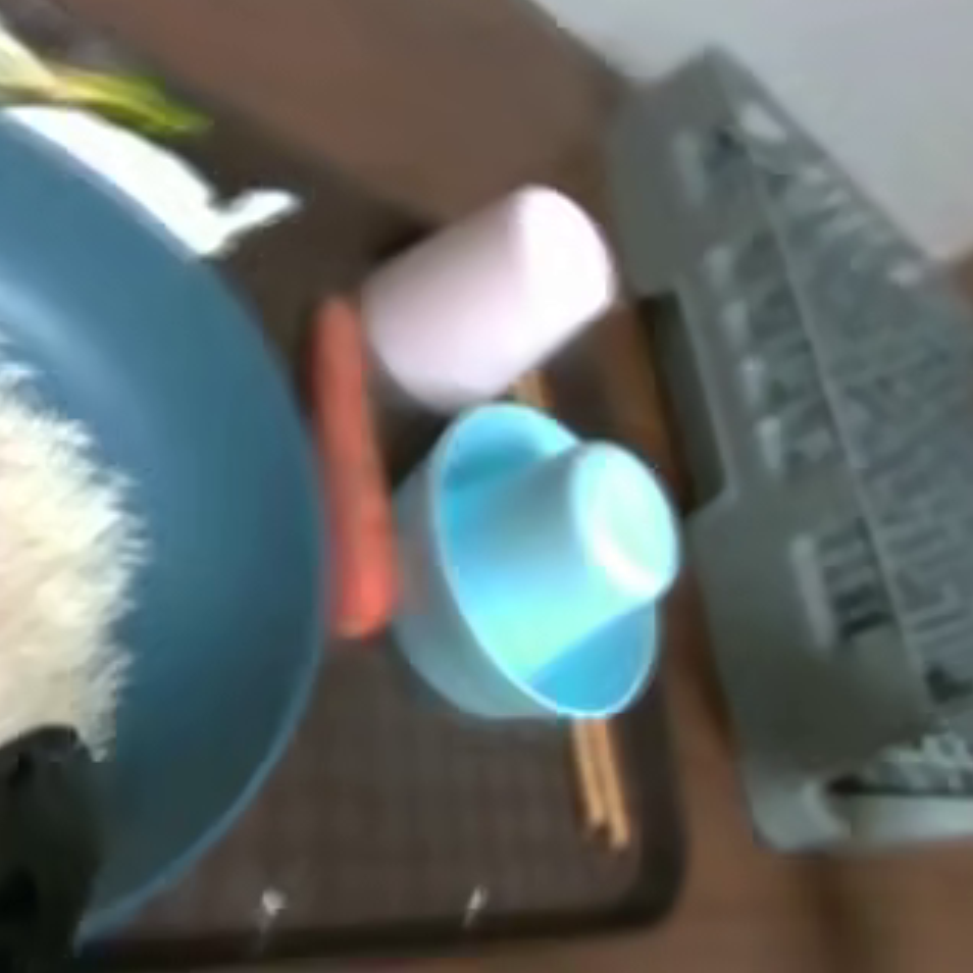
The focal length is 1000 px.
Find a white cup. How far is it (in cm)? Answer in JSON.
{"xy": [500, 289], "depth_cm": 38.0}
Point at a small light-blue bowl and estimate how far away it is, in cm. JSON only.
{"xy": [457, 601], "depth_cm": 31.2}
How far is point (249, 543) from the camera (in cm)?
27.6
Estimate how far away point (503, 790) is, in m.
0.358
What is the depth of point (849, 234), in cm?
84.0
